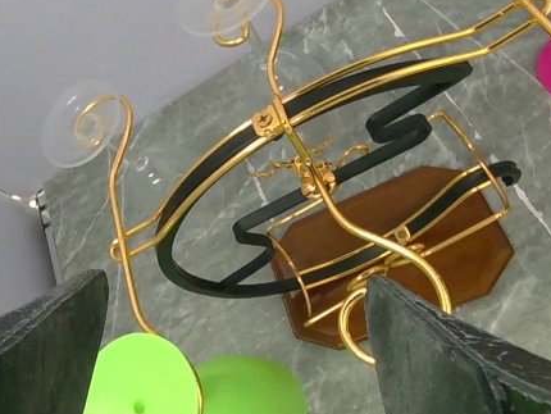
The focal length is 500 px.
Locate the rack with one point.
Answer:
(344, 167)

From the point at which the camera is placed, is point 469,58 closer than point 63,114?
Yes

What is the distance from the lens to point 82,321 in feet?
0.42

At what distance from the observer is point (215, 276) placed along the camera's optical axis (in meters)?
0.55

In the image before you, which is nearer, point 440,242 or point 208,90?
point 440,242

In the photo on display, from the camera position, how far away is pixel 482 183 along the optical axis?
41.1 cm

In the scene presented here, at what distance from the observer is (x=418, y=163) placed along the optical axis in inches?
20.68

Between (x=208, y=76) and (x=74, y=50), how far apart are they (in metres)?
0.18

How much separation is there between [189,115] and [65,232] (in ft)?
0.73

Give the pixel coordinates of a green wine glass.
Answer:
[136, 410]

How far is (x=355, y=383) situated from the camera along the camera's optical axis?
1.549 feet

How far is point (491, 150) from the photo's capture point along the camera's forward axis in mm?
507

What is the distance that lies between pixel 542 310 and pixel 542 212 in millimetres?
90

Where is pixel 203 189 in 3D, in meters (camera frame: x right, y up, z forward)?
(-0.039, 0.009, 0.267)

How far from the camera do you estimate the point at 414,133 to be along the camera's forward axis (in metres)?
0.31

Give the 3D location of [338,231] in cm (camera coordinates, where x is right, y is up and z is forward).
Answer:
(6.3, -2.5, 51.3)

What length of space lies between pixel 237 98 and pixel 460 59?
40.3 cm

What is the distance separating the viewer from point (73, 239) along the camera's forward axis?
636mm

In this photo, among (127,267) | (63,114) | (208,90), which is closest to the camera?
(127,267)
